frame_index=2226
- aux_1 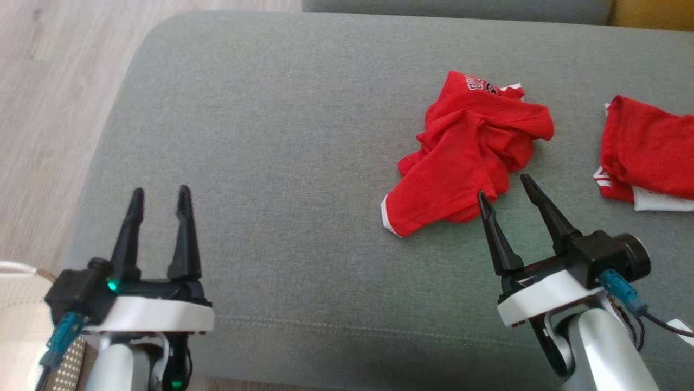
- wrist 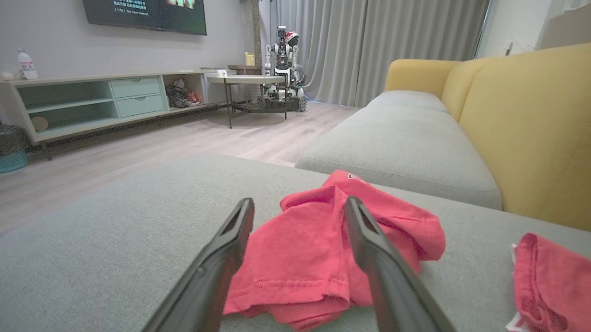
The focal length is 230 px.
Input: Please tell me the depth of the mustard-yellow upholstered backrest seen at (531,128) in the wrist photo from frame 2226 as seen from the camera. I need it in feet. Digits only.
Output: 1.7
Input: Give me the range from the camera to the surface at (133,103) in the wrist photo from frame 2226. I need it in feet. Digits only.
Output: 6.2
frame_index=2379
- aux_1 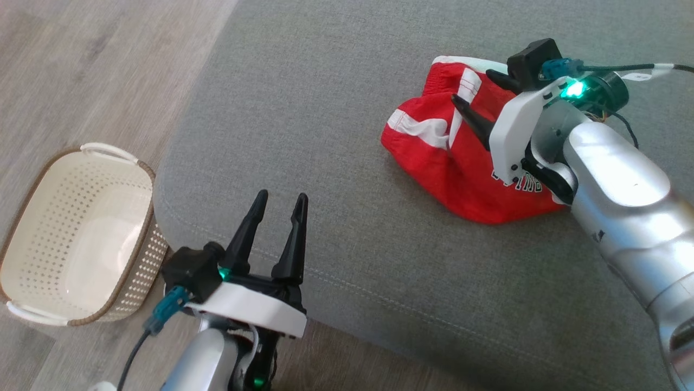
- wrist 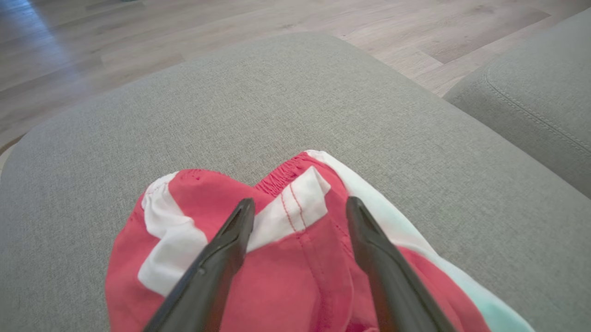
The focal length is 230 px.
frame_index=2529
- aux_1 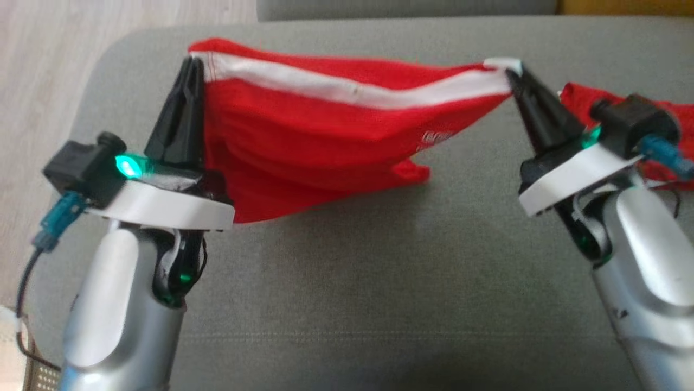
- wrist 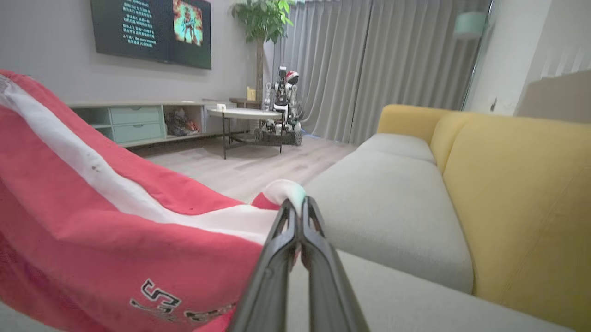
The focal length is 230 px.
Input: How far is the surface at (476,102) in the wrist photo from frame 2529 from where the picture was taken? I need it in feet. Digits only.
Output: 7.7
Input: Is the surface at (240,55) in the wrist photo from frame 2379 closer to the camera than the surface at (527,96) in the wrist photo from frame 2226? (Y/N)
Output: Y
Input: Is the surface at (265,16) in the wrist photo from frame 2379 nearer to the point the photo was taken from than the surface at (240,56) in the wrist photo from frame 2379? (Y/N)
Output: N
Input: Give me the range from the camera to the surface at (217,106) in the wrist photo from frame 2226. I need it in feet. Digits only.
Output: 10.2
